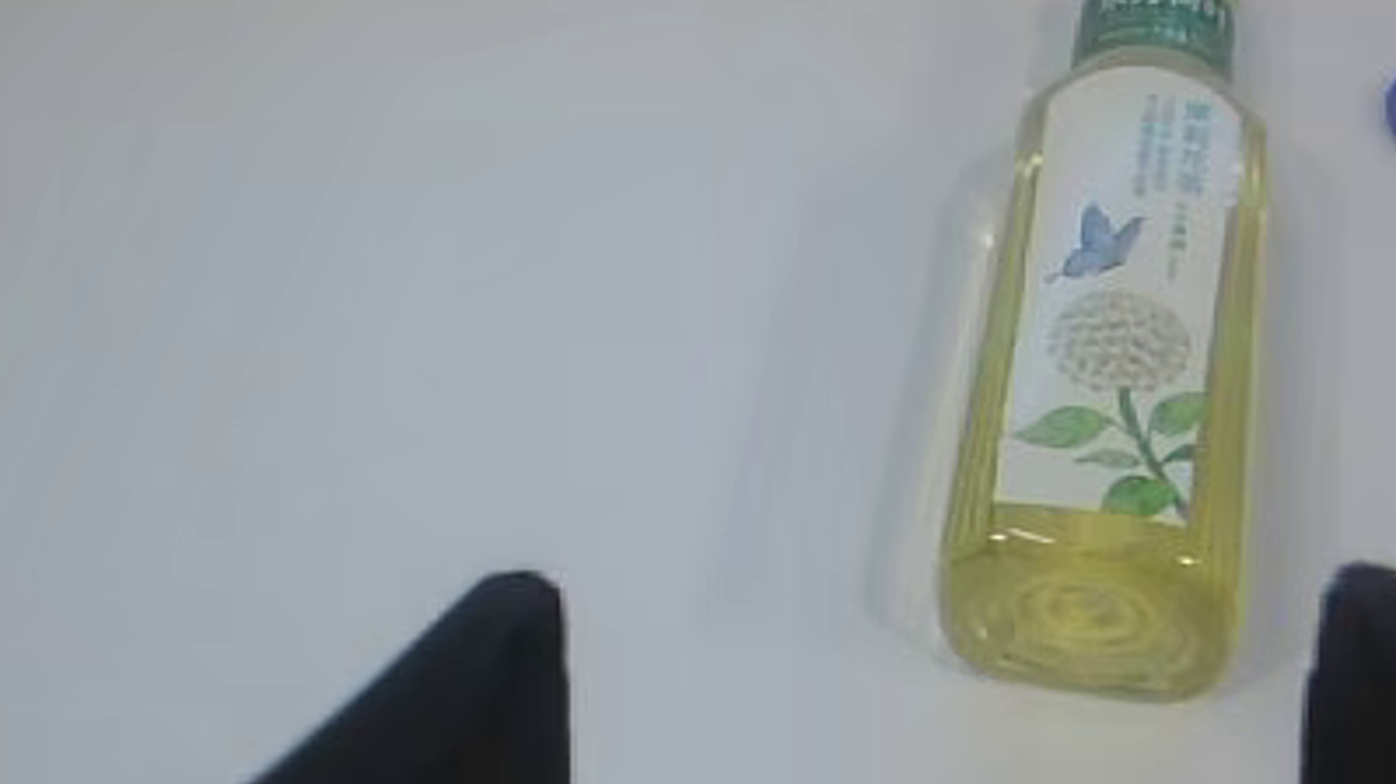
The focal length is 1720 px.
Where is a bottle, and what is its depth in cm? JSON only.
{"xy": [1093, 537], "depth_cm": 32.6}
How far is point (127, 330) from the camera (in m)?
0.434
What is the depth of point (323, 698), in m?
0.373
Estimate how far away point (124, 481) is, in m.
0.407
